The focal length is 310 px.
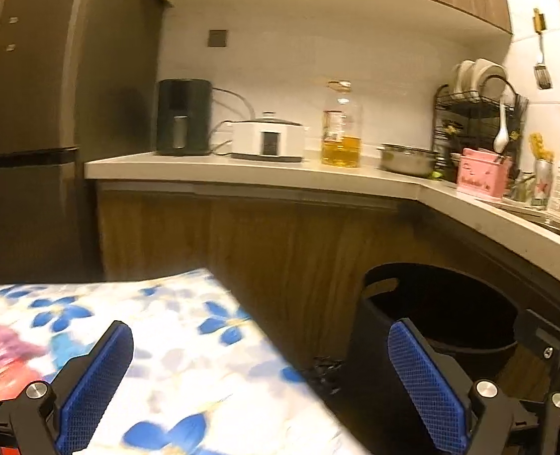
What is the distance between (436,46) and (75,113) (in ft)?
5.21

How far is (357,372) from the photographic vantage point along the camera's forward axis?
33.4cm

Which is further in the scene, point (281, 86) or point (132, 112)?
point (281, 86)

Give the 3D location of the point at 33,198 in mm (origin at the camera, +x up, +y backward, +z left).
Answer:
(92, -693, 710)

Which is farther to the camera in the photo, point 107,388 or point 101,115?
point 101,115

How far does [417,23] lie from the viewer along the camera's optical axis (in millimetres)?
1142

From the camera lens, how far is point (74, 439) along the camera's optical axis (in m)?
0.05

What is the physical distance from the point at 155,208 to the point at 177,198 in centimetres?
7.6

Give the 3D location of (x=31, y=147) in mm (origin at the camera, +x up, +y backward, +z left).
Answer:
(238, -651, 697)

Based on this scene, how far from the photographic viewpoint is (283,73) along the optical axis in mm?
1274

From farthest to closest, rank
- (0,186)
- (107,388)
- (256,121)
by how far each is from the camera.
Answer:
1. (256,121)
2. (0,186)
3. (107,388)

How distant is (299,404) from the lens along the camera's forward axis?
26.9 centimetres

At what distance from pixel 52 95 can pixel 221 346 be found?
79.0 cm

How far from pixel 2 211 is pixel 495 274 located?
52.24 inches

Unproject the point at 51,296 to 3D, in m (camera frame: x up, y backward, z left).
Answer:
(-0.100, -0.358, 0.335)

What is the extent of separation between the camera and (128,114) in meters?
1.04

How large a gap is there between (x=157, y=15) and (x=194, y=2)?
7.47 inches

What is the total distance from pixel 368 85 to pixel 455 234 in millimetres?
917

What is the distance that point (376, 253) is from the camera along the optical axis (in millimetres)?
915

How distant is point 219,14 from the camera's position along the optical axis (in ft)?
3.89

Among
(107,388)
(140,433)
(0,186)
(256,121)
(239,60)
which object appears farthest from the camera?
(239,60)

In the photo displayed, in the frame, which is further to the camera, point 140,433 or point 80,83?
point 80,83

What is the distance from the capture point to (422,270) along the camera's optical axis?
44.3 centimetres
